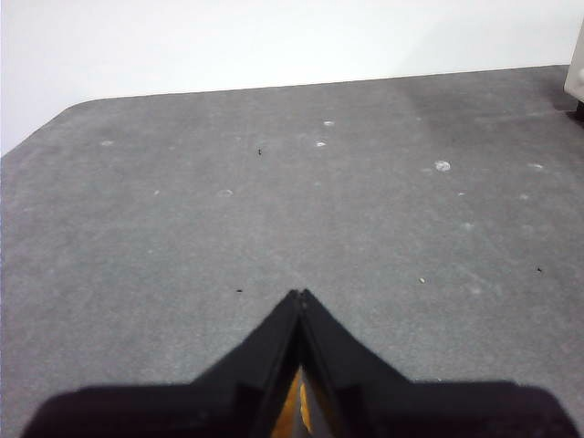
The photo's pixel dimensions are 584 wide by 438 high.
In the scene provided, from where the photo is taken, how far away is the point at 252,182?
1.471 ft

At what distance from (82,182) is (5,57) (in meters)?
0.39

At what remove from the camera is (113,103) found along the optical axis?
732 mm

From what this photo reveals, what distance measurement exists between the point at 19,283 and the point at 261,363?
330 mm

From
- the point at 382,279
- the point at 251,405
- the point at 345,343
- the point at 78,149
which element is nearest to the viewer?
the point at 251,405

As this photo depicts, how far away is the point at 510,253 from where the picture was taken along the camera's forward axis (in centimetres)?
32.2

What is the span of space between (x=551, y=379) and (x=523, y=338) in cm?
2.9

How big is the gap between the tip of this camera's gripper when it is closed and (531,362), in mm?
186

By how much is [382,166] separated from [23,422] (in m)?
0.38

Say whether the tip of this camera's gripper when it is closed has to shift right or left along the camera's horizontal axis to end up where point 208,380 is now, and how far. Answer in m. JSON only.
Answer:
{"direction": "left", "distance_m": 0.018}

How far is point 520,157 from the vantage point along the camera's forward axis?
1.489 ft

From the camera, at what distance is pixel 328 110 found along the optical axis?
62.3 centimetres

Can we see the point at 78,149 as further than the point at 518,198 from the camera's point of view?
Yes

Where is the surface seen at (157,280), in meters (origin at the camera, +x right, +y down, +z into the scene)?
(-0.110, 0.048, 0.325)

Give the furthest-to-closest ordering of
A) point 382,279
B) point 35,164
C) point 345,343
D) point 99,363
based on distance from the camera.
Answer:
point 35,164 > point 382,279 > point 99,363 > point 345,343

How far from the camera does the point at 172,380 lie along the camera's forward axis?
0.25 metres

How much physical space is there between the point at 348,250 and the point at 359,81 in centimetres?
48.4

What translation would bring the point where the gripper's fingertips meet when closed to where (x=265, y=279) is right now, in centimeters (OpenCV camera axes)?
(-2.7, 1.6, 19.4)

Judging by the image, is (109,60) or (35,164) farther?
(109,60)

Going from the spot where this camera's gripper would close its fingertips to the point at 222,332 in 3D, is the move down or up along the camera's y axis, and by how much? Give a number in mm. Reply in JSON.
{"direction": "down", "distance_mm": 46}

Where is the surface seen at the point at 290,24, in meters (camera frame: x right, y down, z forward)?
(-0.013, -0.324, 0.688)

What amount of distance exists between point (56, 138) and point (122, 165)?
0.18 m

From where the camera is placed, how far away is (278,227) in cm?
37.4

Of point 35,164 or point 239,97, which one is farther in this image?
point 239,97

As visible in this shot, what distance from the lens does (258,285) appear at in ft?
1.03

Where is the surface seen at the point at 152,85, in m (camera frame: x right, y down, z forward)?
(-0.256, -0.237, 0.732)

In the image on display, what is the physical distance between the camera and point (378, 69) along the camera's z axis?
0.74 m
